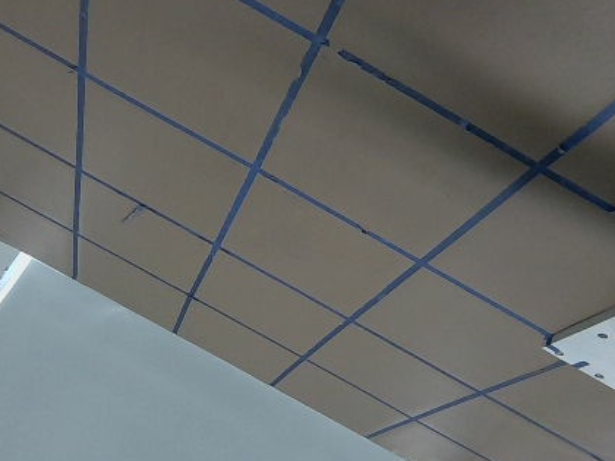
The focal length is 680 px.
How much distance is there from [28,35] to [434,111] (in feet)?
1.606

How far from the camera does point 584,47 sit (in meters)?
0.531

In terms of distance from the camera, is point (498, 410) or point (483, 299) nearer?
point (483, 299)

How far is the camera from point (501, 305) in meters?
0.860

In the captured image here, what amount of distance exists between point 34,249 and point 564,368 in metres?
1.019

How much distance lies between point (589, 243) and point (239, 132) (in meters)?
0.396

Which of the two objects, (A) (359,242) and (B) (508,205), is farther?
(A) (359,242)

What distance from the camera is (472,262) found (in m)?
0.813

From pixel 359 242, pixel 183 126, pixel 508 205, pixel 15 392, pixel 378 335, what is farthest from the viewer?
pixel 15 392

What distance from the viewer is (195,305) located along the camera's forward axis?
1.264 meters

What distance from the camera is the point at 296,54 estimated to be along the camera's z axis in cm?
65.5

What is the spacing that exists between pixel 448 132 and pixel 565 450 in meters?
0.710

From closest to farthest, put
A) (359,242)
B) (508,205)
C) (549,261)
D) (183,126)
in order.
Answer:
(508,205) → (549,261) → (183,126) → (359,242)

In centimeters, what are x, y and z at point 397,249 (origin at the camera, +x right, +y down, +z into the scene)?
(11.2, 2.4, 85.4)

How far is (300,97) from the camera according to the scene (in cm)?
69.9

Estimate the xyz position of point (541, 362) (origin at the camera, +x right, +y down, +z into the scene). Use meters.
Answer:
(0.316, 0.179, 0.934)

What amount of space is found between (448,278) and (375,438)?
70.9 cm

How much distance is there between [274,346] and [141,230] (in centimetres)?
34.8

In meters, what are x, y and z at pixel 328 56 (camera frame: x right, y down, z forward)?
(0.020, -0.163, 0.641)

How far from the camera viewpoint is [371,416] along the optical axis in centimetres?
136.3

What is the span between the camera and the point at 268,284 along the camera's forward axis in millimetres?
1075

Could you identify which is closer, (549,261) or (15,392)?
(549,261)

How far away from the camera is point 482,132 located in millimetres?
642
